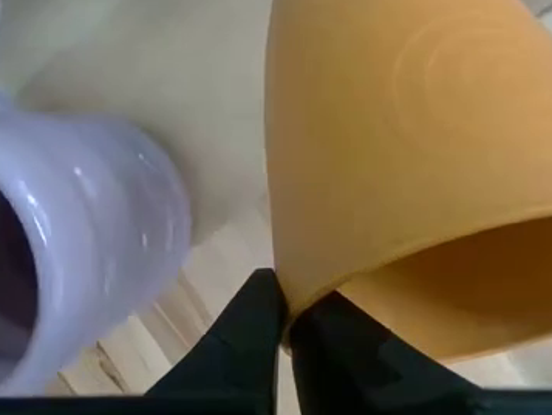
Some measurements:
> Which is nearest the camera out of the point at (336, 149) and the point at (153, 56)? Tell me briefly.
Pretty sure it's the point at (336, 149).
> How far back from the lens is the point at (190, 180) in mm? Tell me briefly.
Estimated at 222mm.
> Which is more close to camera, the point at (410, 208) or the point at (113, 211)? Tell me briefly.
The point at (410, 208).
